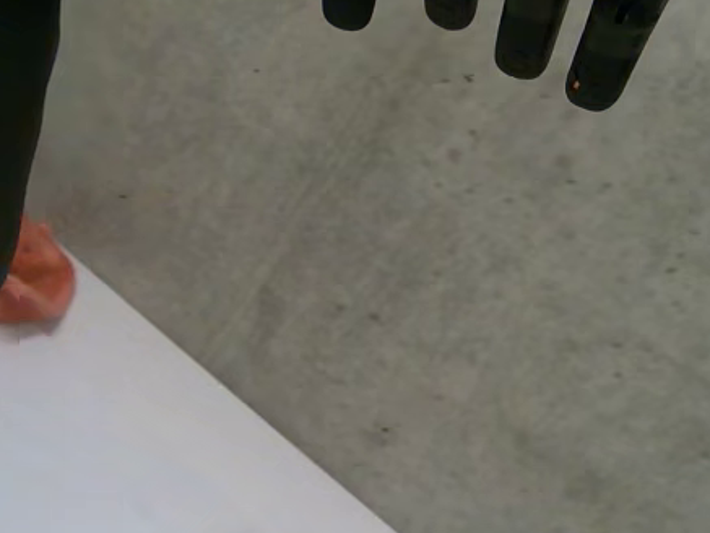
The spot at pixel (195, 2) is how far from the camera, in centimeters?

75

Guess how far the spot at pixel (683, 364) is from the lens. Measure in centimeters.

60

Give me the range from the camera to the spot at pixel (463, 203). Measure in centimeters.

66

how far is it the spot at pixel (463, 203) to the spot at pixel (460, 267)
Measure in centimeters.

6

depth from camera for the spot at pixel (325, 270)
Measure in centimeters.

70

